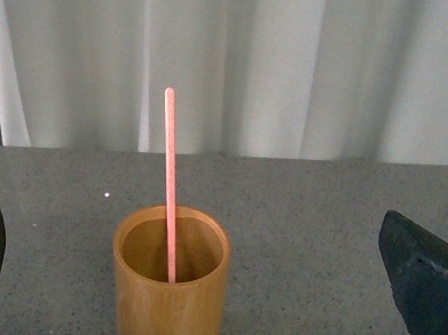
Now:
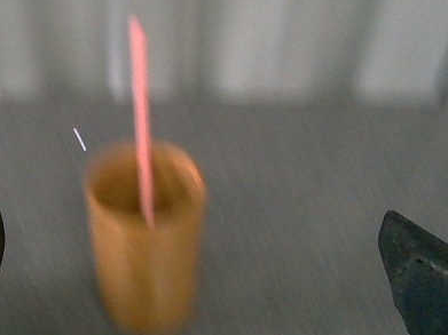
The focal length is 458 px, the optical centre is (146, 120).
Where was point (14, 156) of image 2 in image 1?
[42, 206]
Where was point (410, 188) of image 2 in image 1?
hidden
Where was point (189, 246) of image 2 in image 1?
[211, 307]
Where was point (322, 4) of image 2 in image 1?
[347, 67]
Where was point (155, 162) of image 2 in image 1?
[180, 222]
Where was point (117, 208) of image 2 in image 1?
[141, 265]
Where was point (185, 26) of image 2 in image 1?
[212, 86]
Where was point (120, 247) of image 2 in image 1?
[143, 305]
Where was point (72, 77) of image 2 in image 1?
[102, 131]
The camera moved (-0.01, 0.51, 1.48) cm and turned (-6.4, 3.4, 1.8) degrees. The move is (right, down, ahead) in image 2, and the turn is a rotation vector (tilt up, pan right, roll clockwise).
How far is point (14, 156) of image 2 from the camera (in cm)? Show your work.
Same point in image 1: (42, 206)
Lens distortion: small
With the camera's turn undone = (42, 206) rotated by (6.4, -3.4, -1.8) degrees = (17, 158)
Disparity in x = 17 − 14 = 3 px, too small to triangulate
Estimated depth ≈ 53.1 cm
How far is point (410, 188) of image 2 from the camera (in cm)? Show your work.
Same point in image 1: hidden, so can't triangulate
Estimated depth ≈ 48.9 cm
